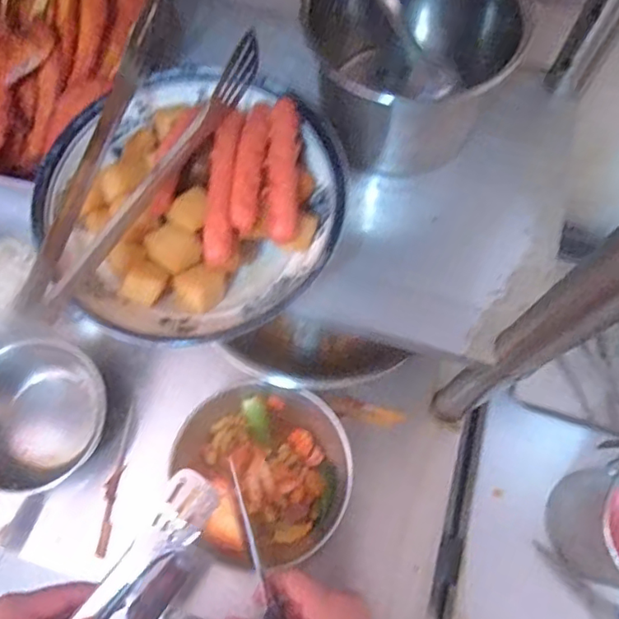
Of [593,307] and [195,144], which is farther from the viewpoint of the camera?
[195,144]

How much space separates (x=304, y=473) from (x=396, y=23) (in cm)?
44.2

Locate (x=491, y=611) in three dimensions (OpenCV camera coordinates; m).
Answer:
(0.211, 0.349, 0.634)

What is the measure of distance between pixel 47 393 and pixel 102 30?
0.414 m

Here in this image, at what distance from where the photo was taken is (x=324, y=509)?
574mm

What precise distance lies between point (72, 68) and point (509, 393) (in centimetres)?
60.0

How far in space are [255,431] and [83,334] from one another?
0.783 feet

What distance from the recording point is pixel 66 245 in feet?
1.178

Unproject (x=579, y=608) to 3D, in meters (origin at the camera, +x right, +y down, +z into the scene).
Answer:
(0.309, 0.343, 0.629)

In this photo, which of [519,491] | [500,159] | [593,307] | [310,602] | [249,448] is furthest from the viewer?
[519,491]

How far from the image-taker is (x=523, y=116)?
499mm

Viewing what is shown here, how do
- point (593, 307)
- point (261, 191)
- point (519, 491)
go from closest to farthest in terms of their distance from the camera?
point (593, 307)
point (261, 191)
point (519, 491)

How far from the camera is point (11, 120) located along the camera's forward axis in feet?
1.453

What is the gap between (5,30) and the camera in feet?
1.429

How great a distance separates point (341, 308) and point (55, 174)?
361 millimetres

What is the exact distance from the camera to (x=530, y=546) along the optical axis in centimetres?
65.7

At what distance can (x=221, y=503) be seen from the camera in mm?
426

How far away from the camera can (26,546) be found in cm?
64.1

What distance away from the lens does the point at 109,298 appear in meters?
0.373

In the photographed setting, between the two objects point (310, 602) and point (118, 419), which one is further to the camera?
point (118, 419)

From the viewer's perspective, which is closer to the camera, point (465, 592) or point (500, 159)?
point (500, 159)

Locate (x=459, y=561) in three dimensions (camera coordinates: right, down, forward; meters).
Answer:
(0.181, 0.303, 0.660)

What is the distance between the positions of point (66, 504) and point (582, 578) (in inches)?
24.22
